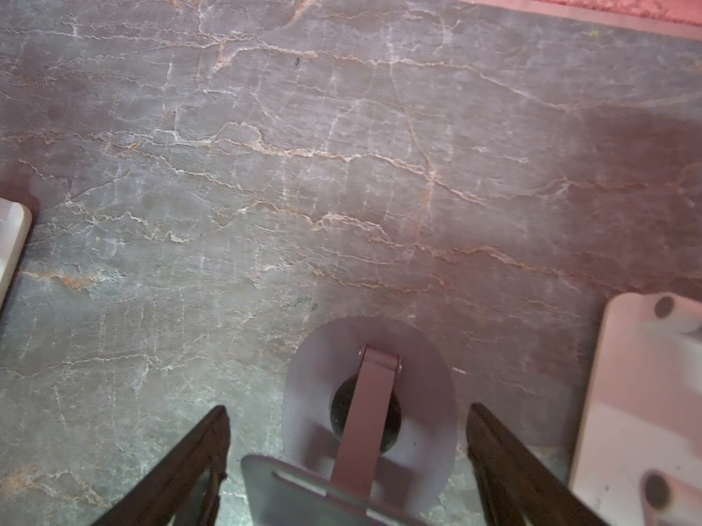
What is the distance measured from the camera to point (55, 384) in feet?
0.529

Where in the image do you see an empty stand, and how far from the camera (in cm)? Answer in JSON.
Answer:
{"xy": [419, 364], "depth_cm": 14.7}

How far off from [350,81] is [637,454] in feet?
0.755

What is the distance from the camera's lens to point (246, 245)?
0.170 m

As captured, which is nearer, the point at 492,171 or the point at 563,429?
the point at 563,429

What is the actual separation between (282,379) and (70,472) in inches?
4.66

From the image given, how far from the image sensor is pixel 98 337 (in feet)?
0.542

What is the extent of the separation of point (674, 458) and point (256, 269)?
0.675ft

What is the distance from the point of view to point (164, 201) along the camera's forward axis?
182 millimetres

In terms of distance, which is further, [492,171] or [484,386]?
[492,171]

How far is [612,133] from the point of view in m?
0.165

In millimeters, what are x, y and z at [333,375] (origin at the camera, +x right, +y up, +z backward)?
(-9, -53, -149)

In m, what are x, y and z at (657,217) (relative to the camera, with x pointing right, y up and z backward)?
(0.154, 0.021, -0.153)

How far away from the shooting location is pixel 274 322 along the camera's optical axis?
0.158 metres

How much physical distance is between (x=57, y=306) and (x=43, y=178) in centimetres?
8.9

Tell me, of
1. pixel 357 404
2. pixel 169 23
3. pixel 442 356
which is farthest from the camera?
pixel 169 23

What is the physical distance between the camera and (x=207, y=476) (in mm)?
85

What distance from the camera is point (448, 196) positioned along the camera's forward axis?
0.166 meters
